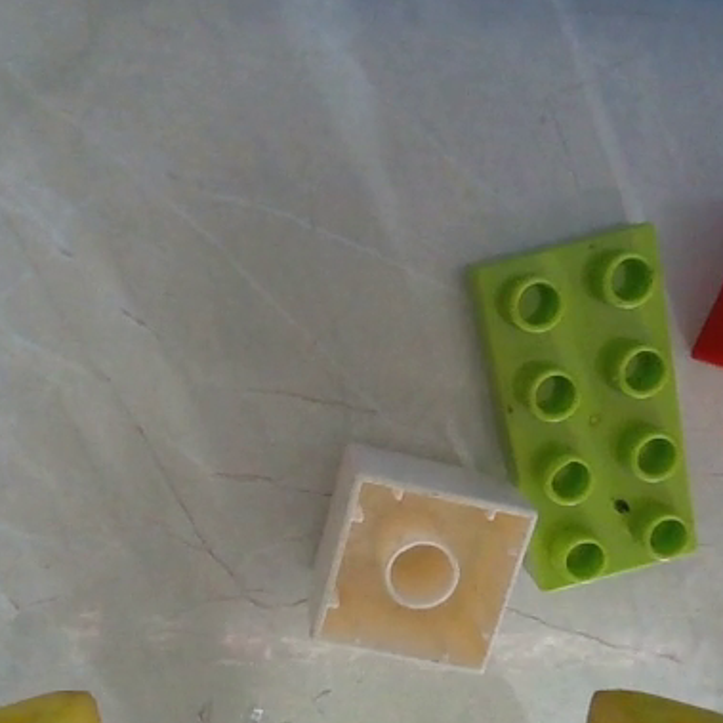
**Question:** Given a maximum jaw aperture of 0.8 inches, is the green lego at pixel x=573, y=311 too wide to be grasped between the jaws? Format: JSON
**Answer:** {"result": true}

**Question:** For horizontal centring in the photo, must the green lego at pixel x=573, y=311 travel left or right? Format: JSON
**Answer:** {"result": "left"}

